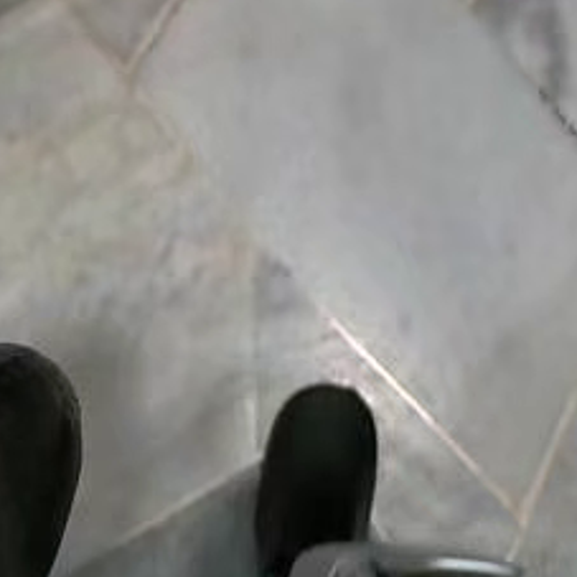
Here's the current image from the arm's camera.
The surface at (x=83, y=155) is zero centimetres above the floor.
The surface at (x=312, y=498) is four centimetres above the floor.
